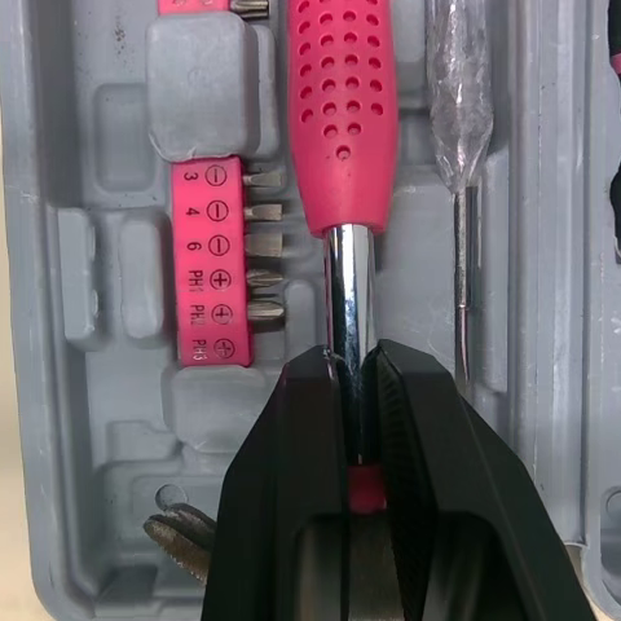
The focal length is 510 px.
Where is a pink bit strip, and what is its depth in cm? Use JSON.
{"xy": [207, 258], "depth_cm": 11.9}
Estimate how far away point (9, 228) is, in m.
0.115
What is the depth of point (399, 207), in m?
0.119
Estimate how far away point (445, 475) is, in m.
0.061
